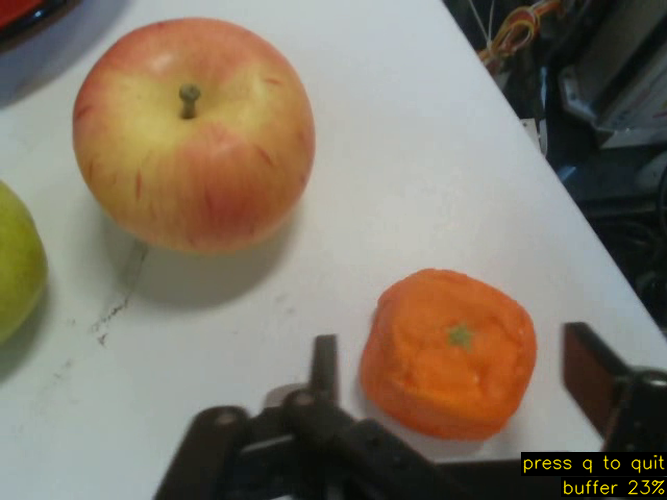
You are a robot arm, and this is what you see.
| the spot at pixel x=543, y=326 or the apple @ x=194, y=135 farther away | the spot at pixel x=543, y=326 |
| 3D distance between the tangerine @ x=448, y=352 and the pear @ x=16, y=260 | 5.6 inches |
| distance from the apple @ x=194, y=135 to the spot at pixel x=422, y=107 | 5.0 inches |
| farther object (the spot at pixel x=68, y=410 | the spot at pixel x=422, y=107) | the spot at pixel x=422, y=107 |
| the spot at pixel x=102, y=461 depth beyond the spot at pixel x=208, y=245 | 1.3 inches |
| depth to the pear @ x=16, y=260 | 8.0 inches |
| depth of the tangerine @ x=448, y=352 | 8.0 inches |
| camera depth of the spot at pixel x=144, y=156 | 7.1 inches |
